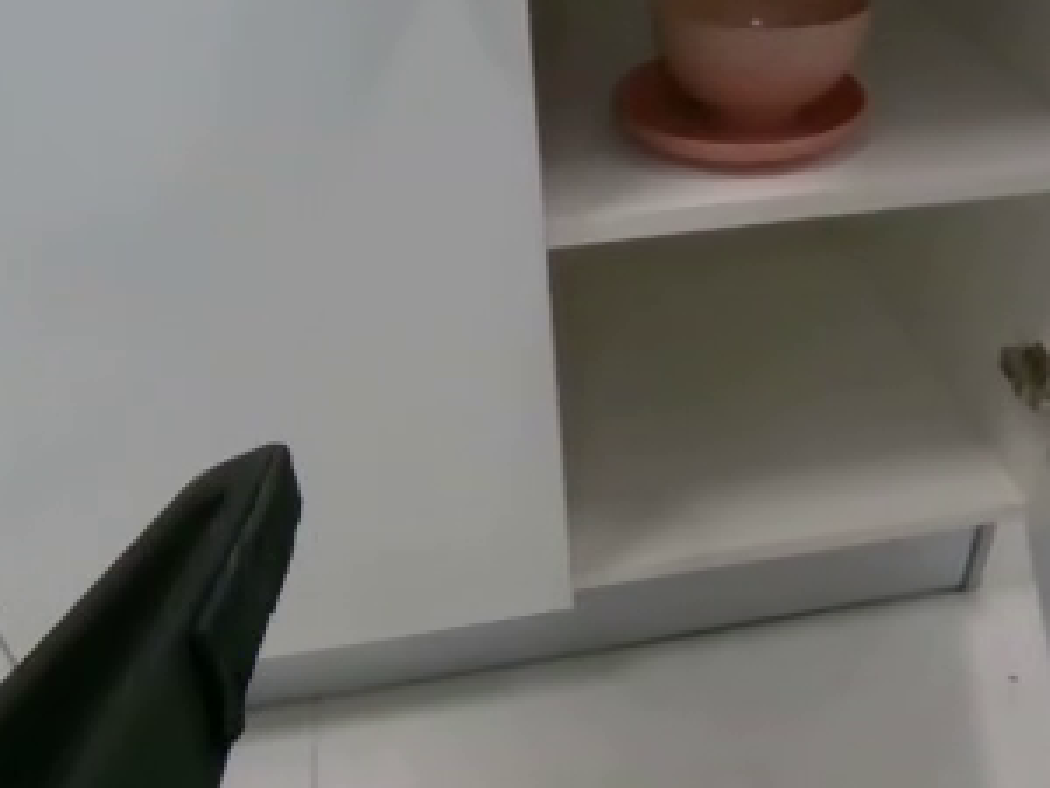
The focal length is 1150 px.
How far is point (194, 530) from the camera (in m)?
0.113
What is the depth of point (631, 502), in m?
0.893
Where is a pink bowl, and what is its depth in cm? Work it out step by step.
Location: (778, 47)
Edges: (659, 45), (862, 45)
Apparent size = 862 − 659 = 203 px
True size ≈ 12.6 cm
Depth = focal length × true size ÷ apparent size = 1150 × 12.6 ÷ 203 = 71.4 cm
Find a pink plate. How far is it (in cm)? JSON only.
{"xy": [670, 124], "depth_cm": 71.6}
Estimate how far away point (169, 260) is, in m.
0.600
